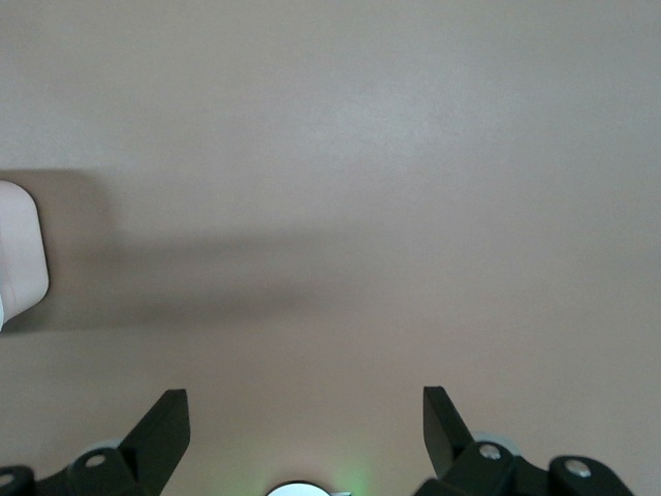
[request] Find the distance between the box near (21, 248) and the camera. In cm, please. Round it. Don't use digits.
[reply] Fifty-four centimetres
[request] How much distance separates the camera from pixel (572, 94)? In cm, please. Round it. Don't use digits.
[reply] Fifty-nine centimetres
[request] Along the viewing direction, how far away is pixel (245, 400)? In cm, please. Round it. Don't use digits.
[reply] Sixty-eight centimetres
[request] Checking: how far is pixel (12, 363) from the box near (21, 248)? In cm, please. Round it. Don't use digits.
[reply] Twenty-four centimetres
